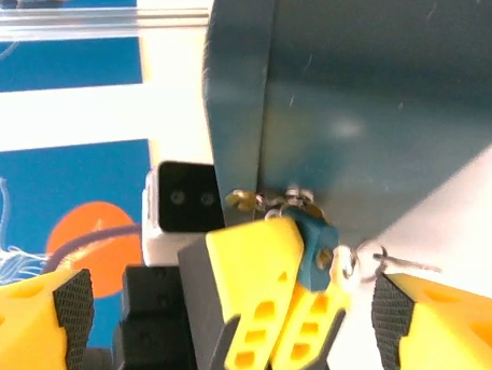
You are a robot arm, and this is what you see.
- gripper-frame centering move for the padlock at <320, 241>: Right: 3.0 centimeters, down: 2.4 centimeters.
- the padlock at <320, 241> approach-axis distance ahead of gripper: 4.6 centimeters.
